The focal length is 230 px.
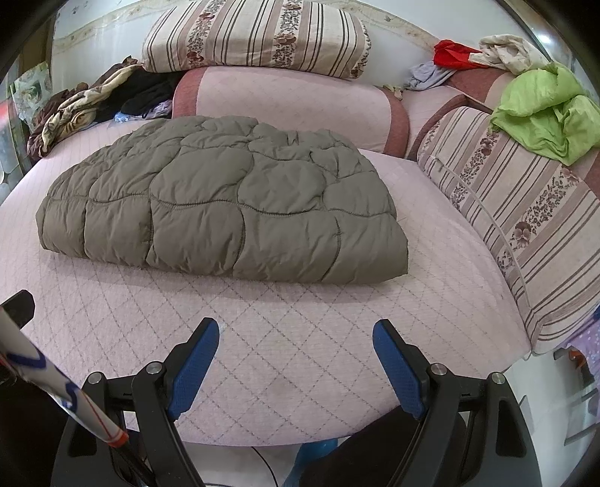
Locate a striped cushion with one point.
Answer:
[525,232]

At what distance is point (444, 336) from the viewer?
10.22 inches

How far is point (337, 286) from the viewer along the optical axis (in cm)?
28.9

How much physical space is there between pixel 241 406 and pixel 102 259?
0.740ft

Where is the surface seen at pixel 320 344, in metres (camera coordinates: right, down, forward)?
(0.025, 0.091, 0.234)

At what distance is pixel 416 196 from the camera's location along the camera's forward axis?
0.523m

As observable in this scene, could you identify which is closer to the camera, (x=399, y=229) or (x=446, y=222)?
(x=399, y=229)

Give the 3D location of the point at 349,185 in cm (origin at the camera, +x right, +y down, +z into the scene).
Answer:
(6.9, -9.6, 28.9)

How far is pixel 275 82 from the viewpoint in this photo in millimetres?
552

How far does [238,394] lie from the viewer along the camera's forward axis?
0.184 meters

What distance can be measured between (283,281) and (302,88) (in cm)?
63.4

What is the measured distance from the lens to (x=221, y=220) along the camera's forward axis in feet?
0.694

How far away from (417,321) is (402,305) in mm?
31

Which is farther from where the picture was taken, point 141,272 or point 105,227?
point 141,272

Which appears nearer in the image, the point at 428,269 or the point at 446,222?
the point at 428,269

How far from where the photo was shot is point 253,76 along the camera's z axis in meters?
0.537

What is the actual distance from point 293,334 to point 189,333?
10.9cm

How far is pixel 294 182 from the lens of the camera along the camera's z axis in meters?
0.258
